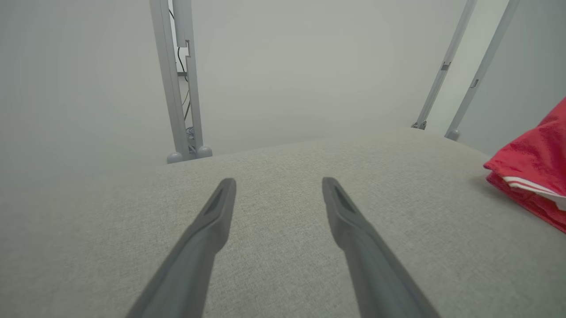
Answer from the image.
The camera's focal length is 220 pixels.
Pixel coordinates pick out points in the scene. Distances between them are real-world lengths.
How far would I have to move to get from the spot at pixel (117, 191) to the spot at pixel (456, 132) in a straight line? Round it.
I'd say 109 cm.
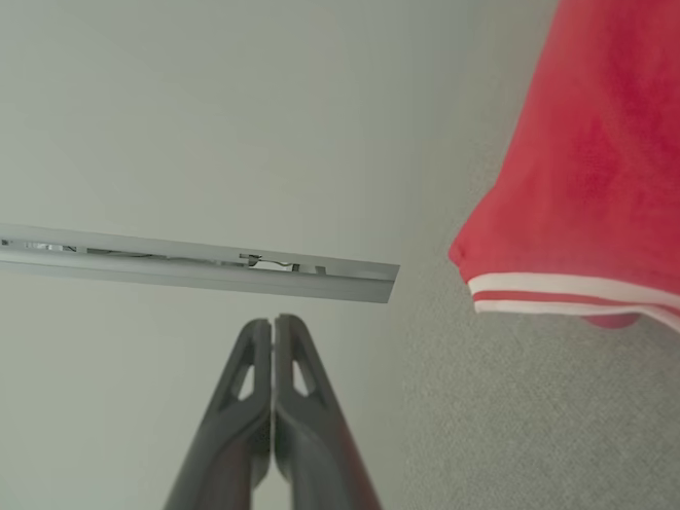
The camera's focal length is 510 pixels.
How far would I have to move to get from the spot at pixel (615, 46) to the spot at pixel (629, 140) in a straight line? Round it.
I'd say 3 cm.
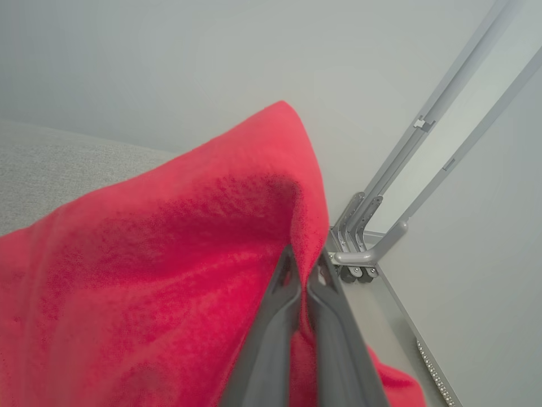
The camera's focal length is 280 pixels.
How far would I have to move to get from the spot at pixel (55, 141) to the spot at pixel (414, 69) in a straight line? Round it.
I'd say 68 cm.
